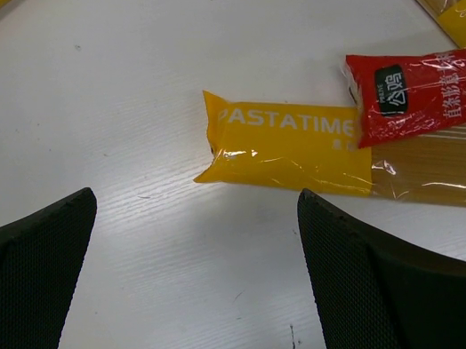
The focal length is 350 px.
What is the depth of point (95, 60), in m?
0.352
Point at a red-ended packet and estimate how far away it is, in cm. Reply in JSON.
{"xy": [408, 96], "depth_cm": 27.0}
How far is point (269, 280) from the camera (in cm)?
32.2
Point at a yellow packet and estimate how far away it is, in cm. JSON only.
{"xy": [290, 146], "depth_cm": 30.2}
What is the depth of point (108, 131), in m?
0.344
